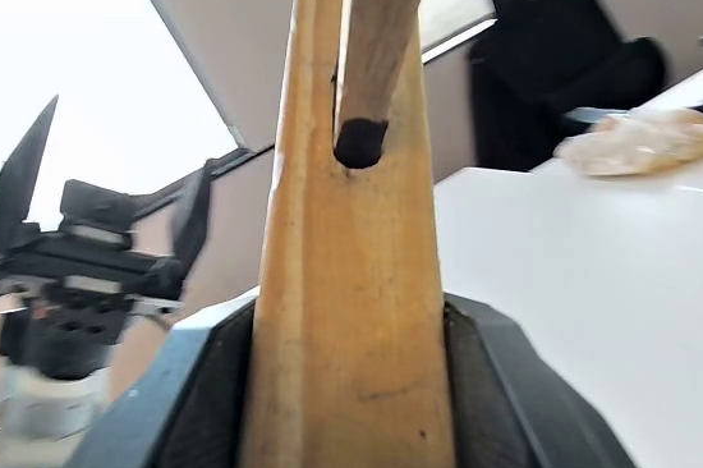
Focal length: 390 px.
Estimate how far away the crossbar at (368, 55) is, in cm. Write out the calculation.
Physical span ≈ 1.2 cm
Edge pixels: (340, 51), (403, 62)
Span in the image = sqrt((403 - 340)^2 + (62 - 51)^2) = 64 px
Depth = focal length * physical span / span in the image = 390 * 1.2 / 64 = 7.3 cm
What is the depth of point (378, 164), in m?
0.096
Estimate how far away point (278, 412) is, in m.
0.076
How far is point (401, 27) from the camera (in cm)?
6.9
